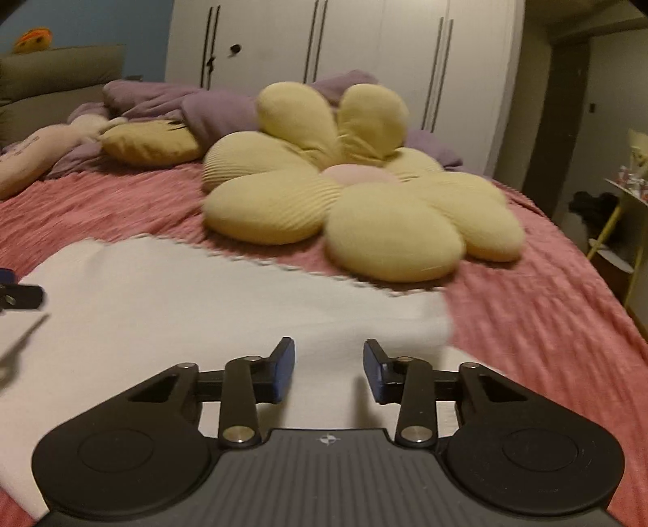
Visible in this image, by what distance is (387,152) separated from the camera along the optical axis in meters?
0.557

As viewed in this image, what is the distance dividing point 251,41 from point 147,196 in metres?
1.863

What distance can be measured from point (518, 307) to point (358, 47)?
191.5 centimetres

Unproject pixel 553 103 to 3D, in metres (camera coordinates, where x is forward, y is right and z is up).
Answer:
(2.223, 2.496, 1.893)

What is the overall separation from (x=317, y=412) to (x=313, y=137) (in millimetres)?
458

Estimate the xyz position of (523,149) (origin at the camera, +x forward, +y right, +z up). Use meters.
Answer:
(2.827, 2.324, 1.490)

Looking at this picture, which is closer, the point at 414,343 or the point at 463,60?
the point at 414,343

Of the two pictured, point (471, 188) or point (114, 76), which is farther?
point (114, 76)

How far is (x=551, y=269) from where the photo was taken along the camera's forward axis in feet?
1.156

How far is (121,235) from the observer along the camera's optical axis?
0.326m

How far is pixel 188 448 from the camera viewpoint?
4.8cm

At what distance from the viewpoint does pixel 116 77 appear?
3.807 ft

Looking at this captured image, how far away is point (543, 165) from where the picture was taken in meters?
2.545

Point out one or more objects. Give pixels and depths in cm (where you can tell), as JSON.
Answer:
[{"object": "yellow flower-shaped cushion", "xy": [356, 206], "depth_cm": 32.2}, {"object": "garment", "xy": [194, 308], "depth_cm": 21.1}, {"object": "side table", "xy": [629, 196]}]

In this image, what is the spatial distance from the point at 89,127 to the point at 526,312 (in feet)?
3.561

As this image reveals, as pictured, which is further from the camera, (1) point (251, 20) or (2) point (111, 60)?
(1) point (251, 20)

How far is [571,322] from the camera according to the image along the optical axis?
252 millimetres

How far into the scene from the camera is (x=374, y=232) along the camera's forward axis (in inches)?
11.43
